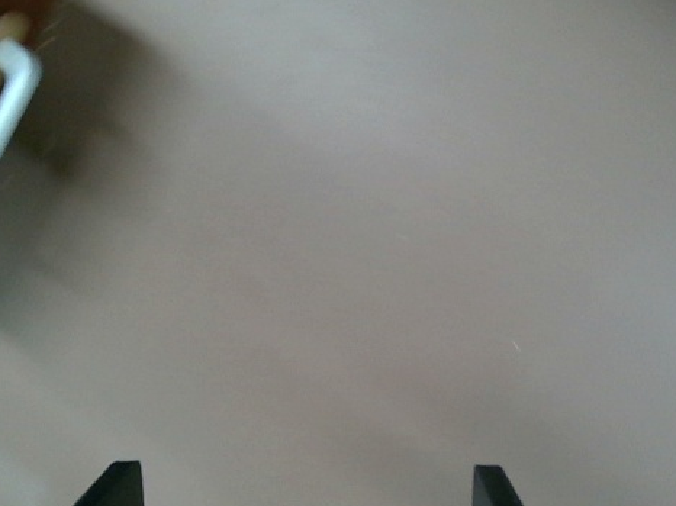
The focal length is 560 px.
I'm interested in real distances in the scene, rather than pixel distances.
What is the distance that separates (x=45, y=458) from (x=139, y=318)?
0.21 metres

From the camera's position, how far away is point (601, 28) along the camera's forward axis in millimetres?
493

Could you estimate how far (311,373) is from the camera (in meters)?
0.57

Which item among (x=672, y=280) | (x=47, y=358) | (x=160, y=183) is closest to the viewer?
(x=672, y=280)

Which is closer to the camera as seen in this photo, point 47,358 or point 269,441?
point 269,441

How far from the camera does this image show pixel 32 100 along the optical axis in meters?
0.60

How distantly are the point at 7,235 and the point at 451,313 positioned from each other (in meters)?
0.48

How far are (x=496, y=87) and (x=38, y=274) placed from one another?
1.689 feet

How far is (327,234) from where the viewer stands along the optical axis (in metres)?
0.55

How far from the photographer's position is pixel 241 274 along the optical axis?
22.61 inches

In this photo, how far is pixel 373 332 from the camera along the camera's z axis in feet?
1.82

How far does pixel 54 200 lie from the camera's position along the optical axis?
0.61 metres

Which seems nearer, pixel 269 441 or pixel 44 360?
pixel 269 441

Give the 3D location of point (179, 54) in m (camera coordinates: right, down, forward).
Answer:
(-0.158, -0.197, 0.567)

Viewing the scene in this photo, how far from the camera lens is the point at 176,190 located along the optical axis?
580mm

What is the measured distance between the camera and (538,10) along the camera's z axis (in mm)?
502

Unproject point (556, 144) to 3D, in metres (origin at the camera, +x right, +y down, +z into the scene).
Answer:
(0.198, -0.099, 0.508)

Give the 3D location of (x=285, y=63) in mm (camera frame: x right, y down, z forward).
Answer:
(-51, -183, 548)

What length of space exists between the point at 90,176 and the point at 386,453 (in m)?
0.42

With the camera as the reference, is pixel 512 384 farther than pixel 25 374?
No

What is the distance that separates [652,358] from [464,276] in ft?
0.62

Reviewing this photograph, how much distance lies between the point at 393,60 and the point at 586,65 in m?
0.17

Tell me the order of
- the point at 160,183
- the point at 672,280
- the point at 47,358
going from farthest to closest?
the point at 47,358 → the point at 160,183 → the point at 672,280
